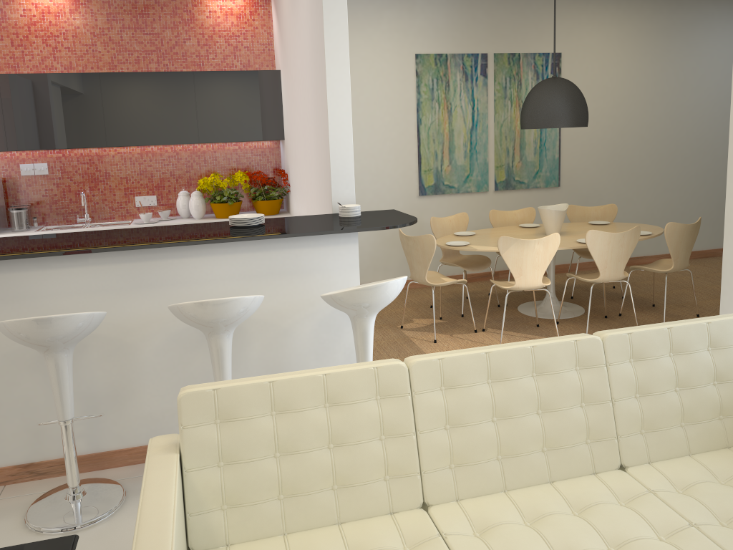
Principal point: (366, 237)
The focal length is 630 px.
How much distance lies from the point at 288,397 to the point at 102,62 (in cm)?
492

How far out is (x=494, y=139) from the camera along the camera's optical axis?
7.05 m

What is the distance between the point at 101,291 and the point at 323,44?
201 cm

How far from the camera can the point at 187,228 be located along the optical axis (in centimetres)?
373

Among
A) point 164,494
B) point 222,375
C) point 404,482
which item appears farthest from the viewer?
point 222,375

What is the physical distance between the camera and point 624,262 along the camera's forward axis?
5.19 meters

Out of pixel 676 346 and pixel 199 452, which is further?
pixel 676 346

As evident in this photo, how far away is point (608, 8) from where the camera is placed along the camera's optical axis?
23.6 feet

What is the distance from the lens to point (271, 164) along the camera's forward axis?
6483 millimetres

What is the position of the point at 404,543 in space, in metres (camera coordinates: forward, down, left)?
(2.02, 0.98, -0.12)

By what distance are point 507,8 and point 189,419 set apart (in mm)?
6113

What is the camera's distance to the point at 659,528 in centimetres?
204

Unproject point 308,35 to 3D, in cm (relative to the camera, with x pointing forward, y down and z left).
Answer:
(448, -143, 41)

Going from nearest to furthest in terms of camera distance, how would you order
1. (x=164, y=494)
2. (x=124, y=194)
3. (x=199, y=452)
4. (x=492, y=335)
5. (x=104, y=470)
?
(x=164, y=494), (x=199, y=452), (x=104, y=470), (x=492, y=335), (x=124, y=194)

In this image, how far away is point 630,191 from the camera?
7628 millimetres

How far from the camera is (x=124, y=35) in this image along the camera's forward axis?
234 inches

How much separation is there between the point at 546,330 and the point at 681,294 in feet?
6.23

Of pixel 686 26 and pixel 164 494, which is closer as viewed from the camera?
pixel 164 494

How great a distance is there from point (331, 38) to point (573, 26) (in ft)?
13.7

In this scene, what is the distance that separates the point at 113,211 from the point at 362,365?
4.69 meters

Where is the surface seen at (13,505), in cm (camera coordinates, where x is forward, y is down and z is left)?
(310, 131, 172)

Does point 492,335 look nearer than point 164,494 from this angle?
No

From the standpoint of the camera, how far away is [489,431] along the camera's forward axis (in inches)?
89.4
